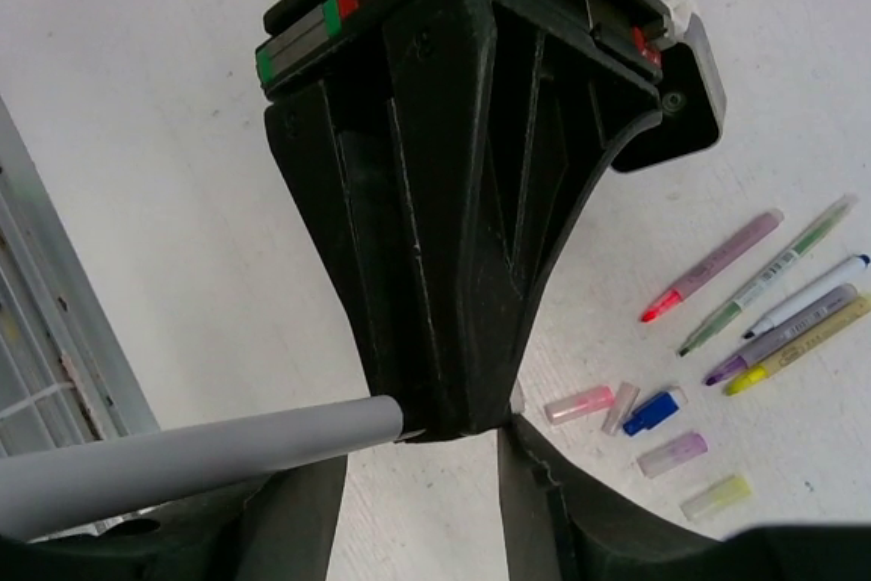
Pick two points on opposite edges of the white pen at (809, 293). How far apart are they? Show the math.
True size ≈ 9.1 cm
Opposite edges: (743, 336), (866, 257)
Size in pixels = √((866 − 743)² + (336 − 257)²) = 146 px
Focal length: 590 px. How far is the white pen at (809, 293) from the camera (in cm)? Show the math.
Depth = focal length × true size ÷ size in pixels = 590 × 9.1 ÷ 146 = 36.8 cm
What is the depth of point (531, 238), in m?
0.132
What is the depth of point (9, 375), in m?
0.373
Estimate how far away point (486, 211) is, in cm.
11.9
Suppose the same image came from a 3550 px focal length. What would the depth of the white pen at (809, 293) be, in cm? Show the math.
Depth = focal length × true size ÷ size in pixels = 3550 × 9.1 ÷ 146 = 221.3 cm
